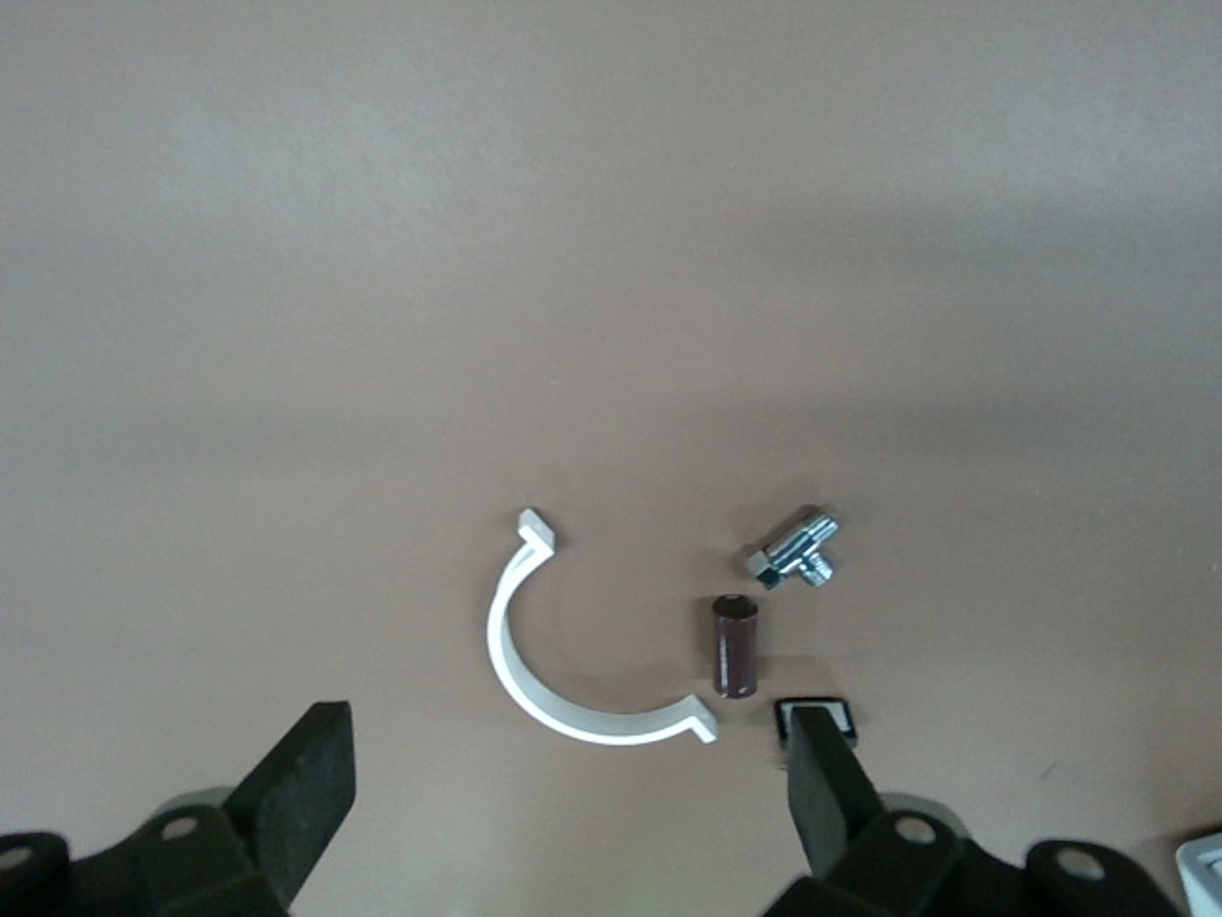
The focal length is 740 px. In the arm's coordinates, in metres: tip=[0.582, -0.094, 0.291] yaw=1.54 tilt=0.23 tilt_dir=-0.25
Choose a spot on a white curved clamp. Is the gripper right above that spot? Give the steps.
White curved clamp: pixel (583, 725)
Going straight down, the gripper lands at: (623, 419)
Gap right in the image ≈ -0.030 m
Gap up in the image ≈ -0.212 m
Image right, in the arm's axes = (cos(yaw), sin(yaw)) = (cos(1.54), sin(1.54)) = (0.031, 1.000)
Image up, in the arm's axes = (-sin(yaw), cos(yaw)) = (-1.000, 0.031)
Move = gap right × image right + gap up × image up = -0.030 × (0.031, 1.000) + (-0.212) × (-1.000, 0.031) = (0.211, -0.037) m
New position = tip + move = (0.582, -0.094) + (0.211, -0.037) = (0.793, -0.131) m
Distance to move = √(0.211² + (-0.037)²) = 0.214 m
Lined up (within 0.02 m)? 0.214 ≥ 0.02, so no
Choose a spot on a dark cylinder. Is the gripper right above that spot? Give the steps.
Dark cylinder: pixel (736, 616)
Going straight down, the gripper lands at: (623, 419)
Gap right in the image ≈ 0.069 m
Gap up in the image ≈ -0.122 m
Image right, in the arm's axes = (cos(yaw), sin(yaw)) = (cos(1.54), sin(1.54)) = (0.031, 1.000)
Image up, in the arm's axes = (-sin(yaw), cos(yaw)) = (-1.000, 0.031)
Move = gap right × image right + gap up × image up = 0.069 × (0.031, 1.000) + (-0.122) × (-1.000, 0.031) = (0.124, 0.065) m
New position = tip + move = (0.582, -0.094) + (0.124, 0.065) = (0.706, -0.029) m
Distance to move = √(0.124² + 0.065²) = 0.140 m
Lined up (within 0.02 m)? 0.140 ≥ 0.02, so no
